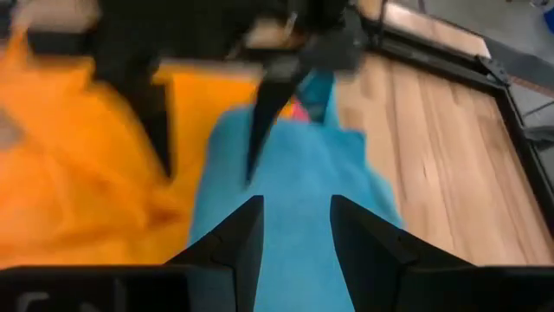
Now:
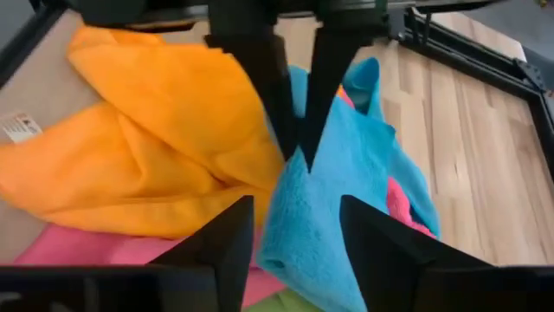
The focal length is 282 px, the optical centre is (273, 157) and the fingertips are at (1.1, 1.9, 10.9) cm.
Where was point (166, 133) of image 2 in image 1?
[99, 167]
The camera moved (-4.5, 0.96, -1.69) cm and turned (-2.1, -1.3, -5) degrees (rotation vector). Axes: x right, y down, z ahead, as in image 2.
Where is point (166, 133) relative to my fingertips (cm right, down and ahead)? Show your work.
Match in image 1: (99, 167)
Lens distortion: small
With the camera's turn undone = (99, 167) rotated by (2.1, 1.3, 5) degrees = (108, 142)
Parallax in x = 108 - 166 = -58 px
Pixels from centre = 108 - 273 = -165 px
Depth = (focal length · move right - pixels from centre · move ahead) / parallax = (282 · (-4.5) - (-165) · (-1.69)) / (-58) = (-1269 - 278.85) / (-58) = -1547.85 / (-58) = 26.7 cm
Right of the camera = (x - centre x) · depth / focal length = (166 - 273) · 26.7 / 282 = -10.1 cm
Down from the camera = (y - centre y) · depth / focal length = (133 - 157) · 26.7 / 282 = -2.3 cm
From the fingertips = (right, down, depth) - fingertips = (-10.1, -2.3, 26.7) - (1.1, 1.9, 10.9) = (-11.2, -4.2, 15.8) cm
Between the fingers? no
